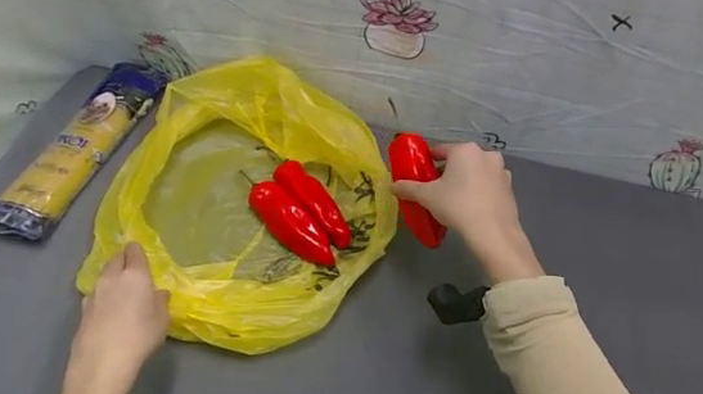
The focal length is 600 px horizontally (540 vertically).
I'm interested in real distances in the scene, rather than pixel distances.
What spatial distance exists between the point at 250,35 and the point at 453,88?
24.4 cm

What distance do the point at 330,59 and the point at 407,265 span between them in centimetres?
28.0

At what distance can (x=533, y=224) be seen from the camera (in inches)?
27.99

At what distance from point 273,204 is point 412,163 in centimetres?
16.1

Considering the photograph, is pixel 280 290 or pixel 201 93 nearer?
pixel 280 290

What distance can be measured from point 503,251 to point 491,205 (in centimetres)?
4.5

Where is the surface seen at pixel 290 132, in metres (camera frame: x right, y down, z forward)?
(-0.068, -0.078, 0.681)

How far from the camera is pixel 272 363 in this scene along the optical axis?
0.554 m

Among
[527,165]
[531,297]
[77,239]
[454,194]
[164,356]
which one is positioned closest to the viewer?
[531,297]

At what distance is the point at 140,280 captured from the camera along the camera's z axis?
47.6 centimetres

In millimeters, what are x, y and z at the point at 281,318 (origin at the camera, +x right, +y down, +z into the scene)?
(-64, 123, 545)

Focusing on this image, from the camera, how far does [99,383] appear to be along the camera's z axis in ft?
1.329

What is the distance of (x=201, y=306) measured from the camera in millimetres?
540

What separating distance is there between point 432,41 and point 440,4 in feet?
0.152

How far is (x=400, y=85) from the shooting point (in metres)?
0.711

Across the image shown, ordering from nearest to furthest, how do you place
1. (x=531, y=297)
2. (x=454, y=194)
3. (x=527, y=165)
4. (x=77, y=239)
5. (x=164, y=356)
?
(x=531, y=297)
(x=454, y=194)
(x=164, y=356)
(x=77, y=239)
(x=527, y=165)

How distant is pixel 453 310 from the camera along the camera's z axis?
479mm

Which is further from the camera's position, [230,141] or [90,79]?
[90,79]

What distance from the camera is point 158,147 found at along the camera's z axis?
2.185 feet

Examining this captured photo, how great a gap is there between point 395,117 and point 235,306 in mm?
336

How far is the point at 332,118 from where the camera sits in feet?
2.231

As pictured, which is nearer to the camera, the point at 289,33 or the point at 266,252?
the point at 266,252

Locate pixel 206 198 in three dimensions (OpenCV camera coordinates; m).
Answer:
(-0.158, 0.002, 0.667)
